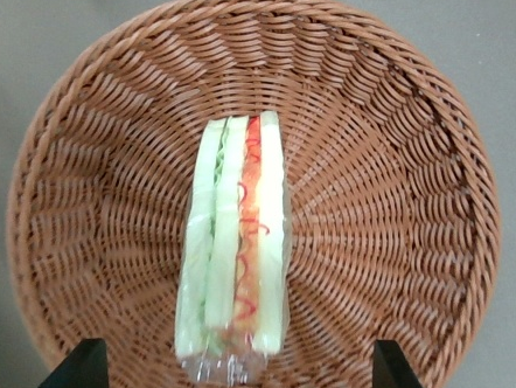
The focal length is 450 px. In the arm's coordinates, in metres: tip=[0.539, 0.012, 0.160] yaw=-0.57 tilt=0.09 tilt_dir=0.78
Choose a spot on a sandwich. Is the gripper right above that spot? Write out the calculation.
Sandwich: pixel (236, 248)
Spot straight below the gripper: (248, 307)
Gap right in the picture ~ -0.006 m
Gap up in the picture ~ 0.025 m
Picture right, in the arm's axes = (cos(yaw), sin(yaw)) = (cos(-0.57), sin(-0.57)) = (0.842, -0.540)
Picture up, in the arm's axes = (-sin(yaw), cos(yaw)) = (0.540, 0.842)
Move = gap right * picture right + gap up * picture up = -0.006 * (0.842, -0.540) + 0.025 * (0.540, 0.842) = (0.008, 0.024) m
Target = tip + move = (0.539, 0.012) + (0.008, 0.024) = (0.547, 0.036) m
Length of the move = sqrt(0.008**2 + 0.024**2) = 0.025 m
Lined up (within 0.02 m)? 0.025 >= 0.02, so no
